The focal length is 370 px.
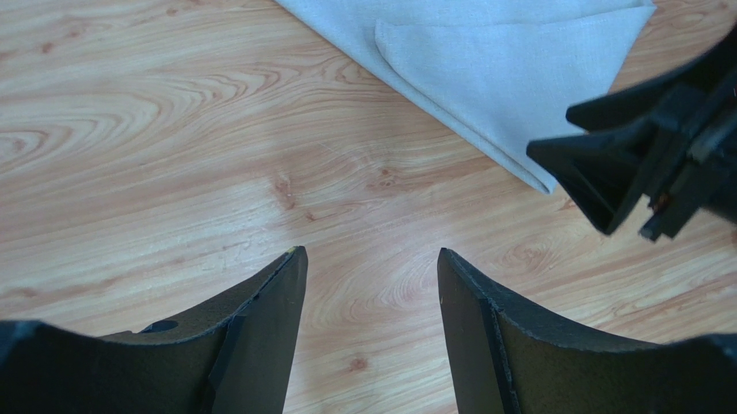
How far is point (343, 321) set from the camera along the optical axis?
0.338m

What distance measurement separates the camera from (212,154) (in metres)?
0.313

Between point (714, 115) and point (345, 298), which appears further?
point (345, 298)

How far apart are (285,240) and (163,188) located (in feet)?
0.353

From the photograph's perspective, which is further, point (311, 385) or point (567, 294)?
point (567, 294)

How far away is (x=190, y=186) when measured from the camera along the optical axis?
1.018 ft

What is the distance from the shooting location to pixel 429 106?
1.145 feet

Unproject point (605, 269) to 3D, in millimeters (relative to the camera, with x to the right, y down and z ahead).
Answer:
(245, 62, 391)

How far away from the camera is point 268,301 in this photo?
0.312 ft

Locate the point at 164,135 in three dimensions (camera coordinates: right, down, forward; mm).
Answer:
(-172, -62, 305)

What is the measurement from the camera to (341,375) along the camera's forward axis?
339 millimetres

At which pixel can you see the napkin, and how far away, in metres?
(510, 78), 0.364 metres

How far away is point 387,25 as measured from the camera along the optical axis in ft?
1.107

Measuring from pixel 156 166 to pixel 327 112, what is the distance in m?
0.148

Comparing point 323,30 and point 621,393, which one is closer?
point 621,393

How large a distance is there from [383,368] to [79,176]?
30.4cm

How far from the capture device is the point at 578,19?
37.6 centimetres

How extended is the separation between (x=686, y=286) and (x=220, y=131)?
20.11 inches
